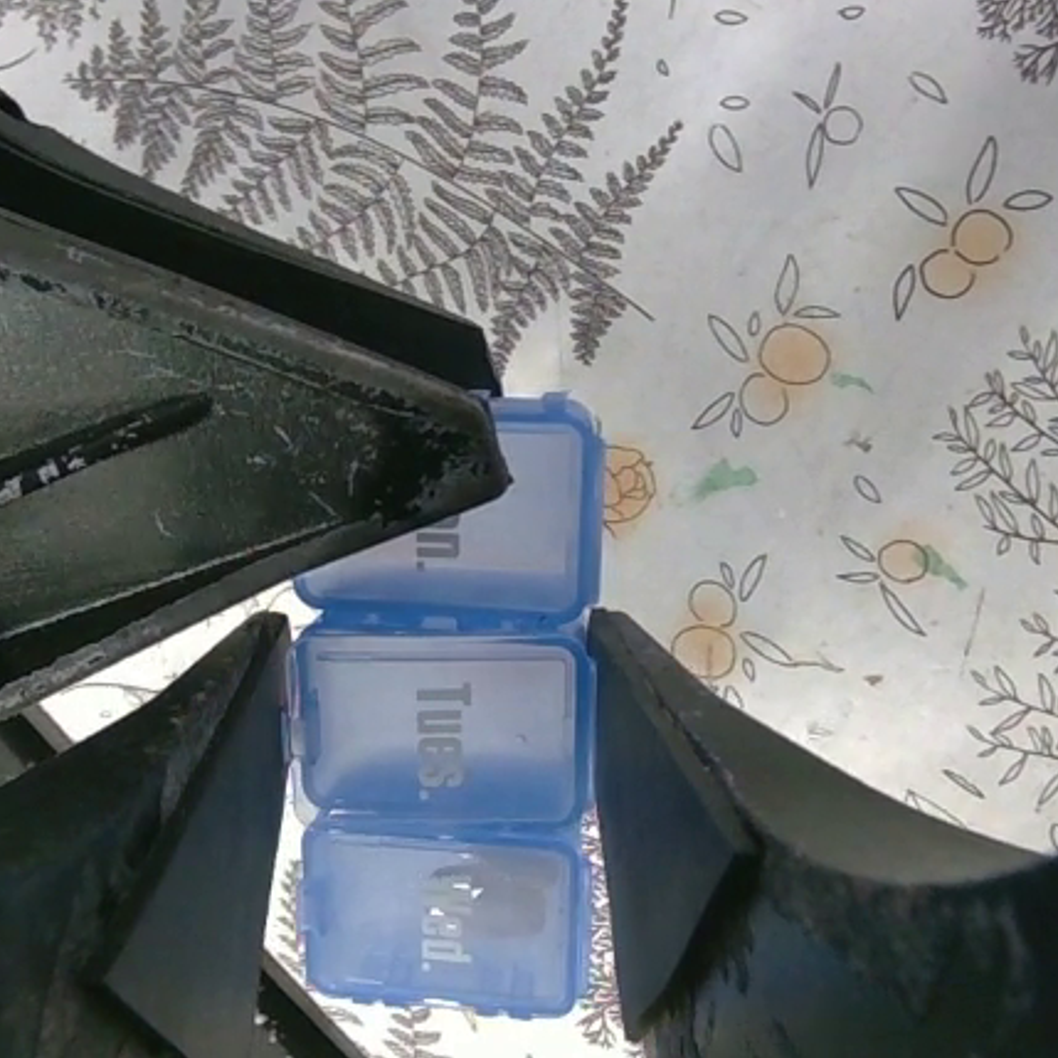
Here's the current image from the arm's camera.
the blue pill box at (445, 916) longest visible dimension: 1.5 inches
the blue pill box at (445, 916) z-depth: 5.6 inches
